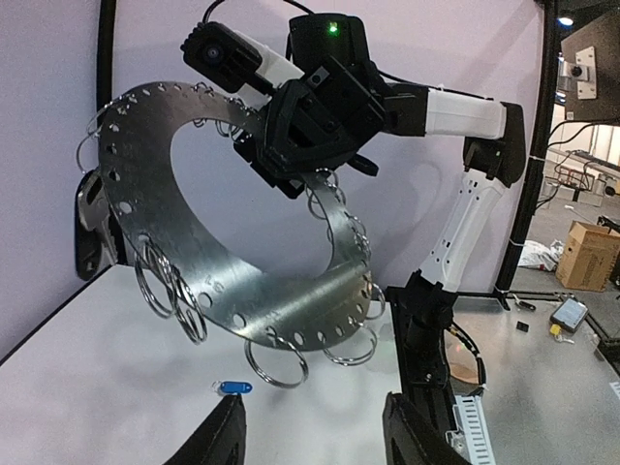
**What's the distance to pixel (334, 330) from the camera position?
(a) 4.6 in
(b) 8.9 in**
(a) 4.6 in

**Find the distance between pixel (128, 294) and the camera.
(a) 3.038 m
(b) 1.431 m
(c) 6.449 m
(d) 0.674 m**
(d) 0.674 m

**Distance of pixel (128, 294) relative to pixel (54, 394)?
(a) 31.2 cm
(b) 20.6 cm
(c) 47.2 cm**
(a) 31.2 cm

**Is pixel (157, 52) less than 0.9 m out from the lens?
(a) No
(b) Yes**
(b) Yes

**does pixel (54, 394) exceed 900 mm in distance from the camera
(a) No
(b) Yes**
(a) No

